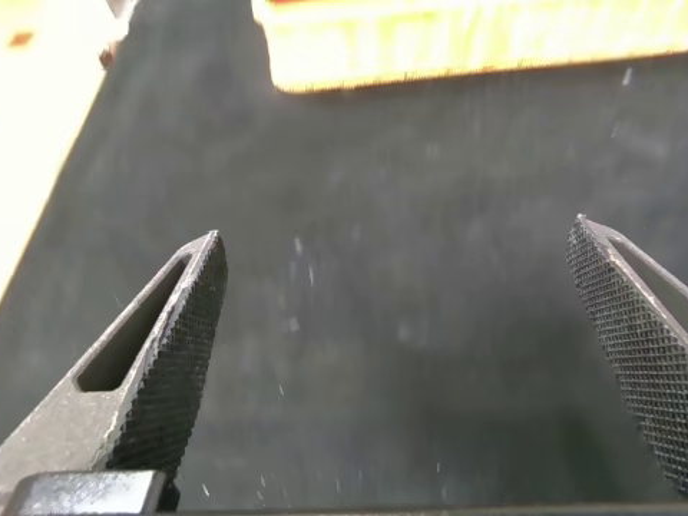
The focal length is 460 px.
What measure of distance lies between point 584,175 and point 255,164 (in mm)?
250

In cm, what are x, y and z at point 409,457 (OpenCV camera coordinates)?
(3.4, 10.2, 23.5)

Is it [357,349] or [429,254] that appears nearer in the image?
[357,349]

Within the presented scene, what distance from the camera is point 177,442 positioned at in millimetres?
91

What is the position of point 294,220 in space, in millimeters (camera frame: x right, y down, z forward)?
(-35, -27, 337)

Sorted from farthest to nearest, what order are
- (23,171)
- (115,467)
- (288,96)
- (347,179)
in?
(23,171) > (288,96) > (347,179) > (115,467)

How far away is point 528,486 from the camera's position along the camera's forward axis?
0.221 metres

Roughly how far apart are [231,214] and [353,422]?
17.8 cm

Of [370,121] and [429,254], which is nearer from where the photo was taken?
[429,254]

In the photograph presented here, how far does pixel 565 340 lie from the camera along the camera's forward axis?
0.853 ft

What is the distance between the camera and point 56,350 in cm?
29.9

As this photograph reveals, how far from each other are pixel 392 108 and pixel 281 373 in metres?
0.246

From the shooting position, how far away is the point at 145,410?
79 mm

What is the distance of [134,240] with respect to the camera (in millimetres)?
344

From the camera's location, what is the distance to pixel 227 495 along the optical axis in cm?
23.7

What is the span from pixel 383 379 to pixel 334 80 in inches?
11.00

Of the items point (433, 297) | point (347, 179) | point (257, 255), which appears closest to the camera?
point (433, 297)

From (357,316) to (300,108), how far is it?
216mm

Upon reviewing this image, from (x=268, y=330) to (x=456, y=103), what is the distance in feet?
0.814

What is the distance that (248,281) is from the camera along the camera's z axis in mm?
310

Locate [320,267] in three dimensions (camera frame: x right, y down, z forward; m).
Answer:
(-0.015, 0.006, 0.310)

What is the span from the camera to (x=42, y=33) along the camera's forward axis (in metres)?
2.605

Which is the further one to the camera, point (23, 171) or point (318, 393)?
point (23, 171)
